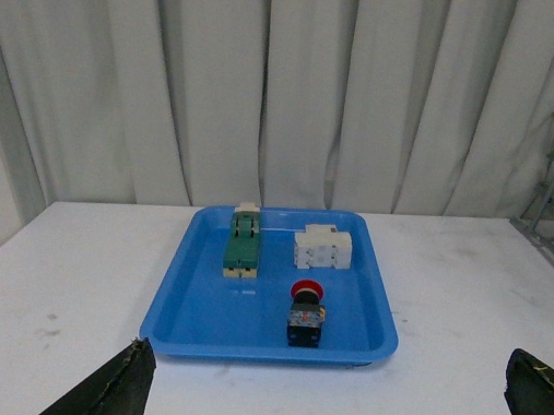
How far ahead along the tool axis is the button at pixel <306, 313> from the TCP? Roughly is fine.
29 centimetres
